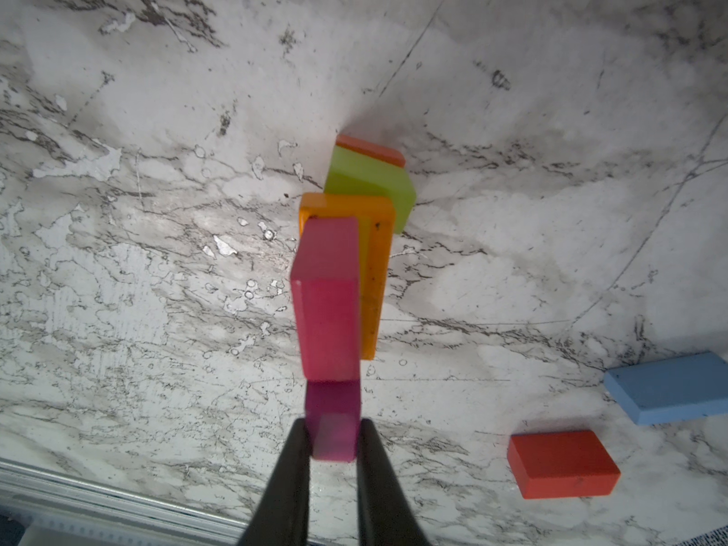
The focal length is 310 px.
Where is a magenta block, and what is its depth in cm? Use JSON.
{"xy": [331, 399], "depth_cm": 8.0}
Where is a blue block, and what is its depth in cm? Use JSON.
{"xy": [689, 387], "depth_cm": 17.7}
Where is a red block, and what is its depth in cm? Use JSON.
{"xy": [562, 463], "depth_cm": 21.8}
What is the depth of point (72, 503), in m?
0.323
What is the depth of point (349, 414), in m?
0.079
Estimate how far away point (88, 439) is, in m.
0.262
